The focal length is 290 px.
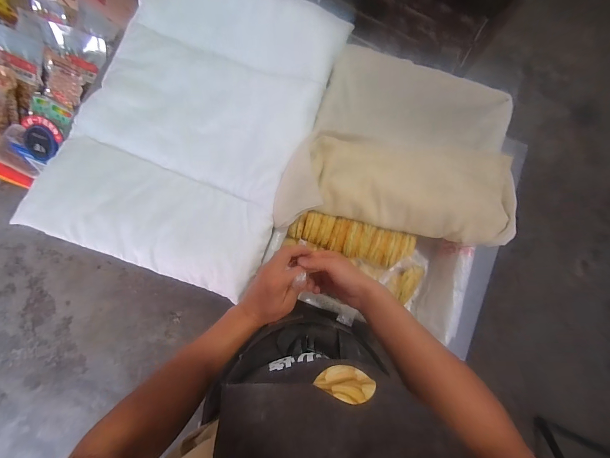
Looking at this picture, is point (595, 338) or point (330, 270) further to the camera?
point (595, 338)

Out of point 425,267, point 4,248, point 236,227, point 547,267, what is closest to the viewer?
point 236,227

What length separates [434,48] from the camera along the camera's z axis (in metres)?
1.111

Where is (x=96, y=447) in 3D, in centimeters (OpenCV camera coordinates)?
(-23.6, 24.6, 32.2)

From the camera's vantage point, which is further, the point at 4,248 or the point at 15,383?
the point at 4,248

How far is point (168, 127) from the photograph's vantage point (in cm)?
61.5

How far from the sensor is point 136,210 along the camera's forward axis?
1.922 ft

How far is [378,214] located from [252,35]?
0.517 metres

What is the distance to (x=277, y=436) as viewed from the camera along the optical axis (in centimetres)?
24.1

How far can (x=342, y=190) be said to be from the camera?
0.621 meters

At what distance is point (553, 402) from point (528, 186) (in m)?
1.186

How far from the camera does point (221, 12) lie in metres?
0.694

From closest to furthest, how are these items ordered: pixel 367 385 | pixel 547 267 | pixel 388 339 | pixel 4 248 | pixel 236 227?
pixel 367 385
pixel 388 339
pixel 236 227
pixel 547 267
pixel 4 248

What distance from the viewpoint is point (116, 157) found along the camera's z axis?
60.6 centimetres

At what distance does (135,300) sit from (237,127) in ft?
4.355

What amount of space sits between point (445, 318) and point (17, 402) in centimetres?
211.9

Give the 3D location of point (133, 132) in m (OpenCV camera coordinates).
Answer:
(-0.368, -0.207, 0.613)

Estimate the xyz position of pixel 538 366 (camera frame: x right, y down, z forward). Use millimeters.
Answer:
(1227, 723, 1499)

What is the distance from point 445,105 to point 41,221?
920mm

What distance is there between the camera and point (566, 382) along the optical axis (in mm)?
1460

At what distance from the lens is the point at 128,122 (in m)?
0.610

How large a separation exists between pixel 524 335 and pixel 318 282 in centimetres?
154.9

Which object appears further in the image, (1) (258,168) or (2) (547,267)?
(2) (547,267)
